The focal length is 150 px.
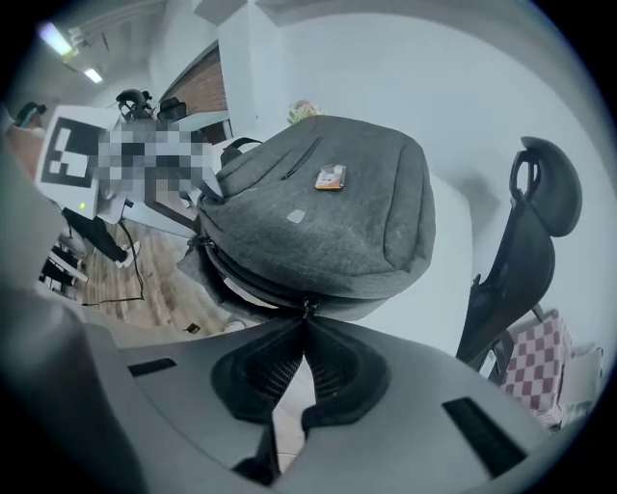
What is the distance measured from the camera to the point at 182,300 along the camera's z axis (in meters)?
0.820

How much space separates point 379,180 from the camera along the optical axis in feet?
0.620

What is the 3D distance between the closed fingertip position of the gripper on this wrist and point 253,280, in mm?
50

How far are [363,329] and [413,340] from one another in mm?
129

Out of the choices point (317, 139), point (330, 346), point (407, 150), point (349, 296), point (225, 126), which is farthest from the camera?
point (225, 126)

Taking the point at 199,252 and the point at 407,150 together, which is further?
the point at 407,150

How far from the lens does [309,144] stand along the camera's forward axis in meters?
0.284

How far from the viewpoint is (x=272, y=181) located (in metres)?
0.215

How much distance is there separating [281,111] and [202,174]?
3.336ft

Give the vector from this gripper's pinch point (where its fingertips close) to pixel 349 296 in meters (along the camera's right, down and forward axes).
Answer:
(0.042, -0.011, 0.007)

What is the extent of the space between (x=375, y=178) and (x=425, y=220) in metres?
0.094

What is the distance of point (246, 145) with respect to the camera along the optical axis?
0.372m

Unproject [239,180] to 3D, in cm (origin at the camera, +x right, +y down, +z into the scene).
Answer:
(-10.2, -9.7, 19.8)

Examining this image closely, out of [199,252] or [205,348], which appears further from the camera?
[199,252]

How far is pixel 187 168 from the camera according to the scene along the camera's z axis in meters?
0.126

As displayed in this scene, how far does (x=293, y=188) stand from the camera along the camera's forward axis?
205 mm

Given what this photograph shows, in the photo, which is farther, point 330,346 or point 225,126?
point 225,126

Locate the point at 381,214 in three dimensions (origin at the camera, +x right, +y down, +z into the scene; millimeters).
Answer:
(89, -36, 162)

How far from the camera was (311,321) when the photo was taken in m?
0.096

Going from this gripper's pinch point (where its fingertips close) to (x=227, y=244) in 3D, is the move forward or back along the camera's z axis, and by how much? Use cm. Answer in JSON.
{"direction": "forward", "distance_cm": 2.0}

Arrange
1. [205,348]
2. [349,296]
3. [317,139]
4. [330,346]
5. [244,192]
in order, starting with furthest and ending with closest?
[317,139]
[244,192]
[349,296]
[330,346]
[205,348]

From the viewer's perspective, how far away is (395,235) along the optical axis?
0.470ft

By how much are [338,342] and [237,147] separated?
1.692 feet

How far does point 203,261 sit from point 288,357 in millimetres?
122

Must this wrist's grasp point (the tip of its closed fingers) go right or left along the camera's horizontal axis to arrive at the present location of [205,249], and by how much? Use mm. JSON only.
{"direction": "left", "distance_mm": 100}

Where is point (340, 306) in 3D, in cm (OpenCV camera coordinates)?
(2.8, 5.1, 11.4)

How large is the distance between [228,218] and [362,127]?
1.137ft
